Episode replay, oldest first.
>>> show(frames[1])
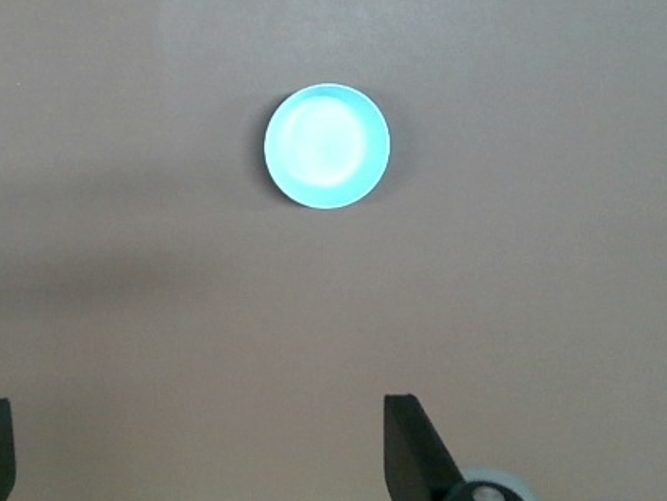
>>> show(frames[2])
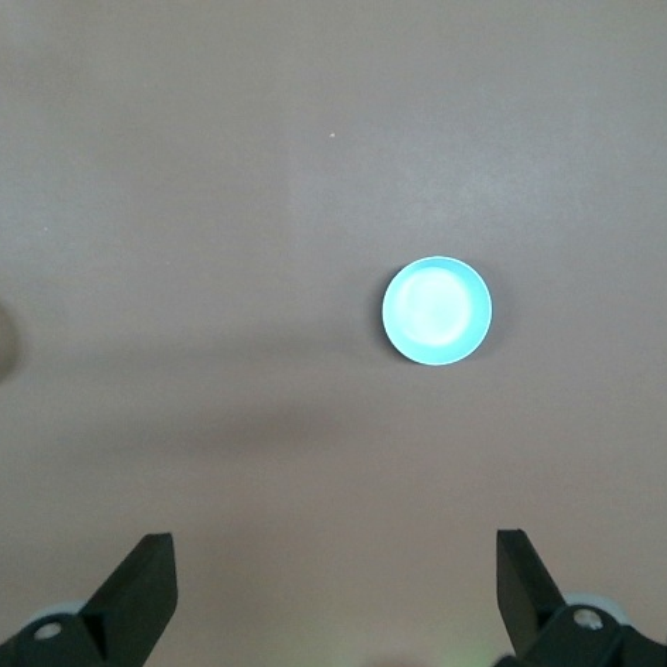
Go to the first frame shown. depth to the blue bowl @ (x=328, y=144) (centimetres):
62.8
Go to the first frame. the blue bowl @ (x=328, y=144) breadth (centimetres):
12.3
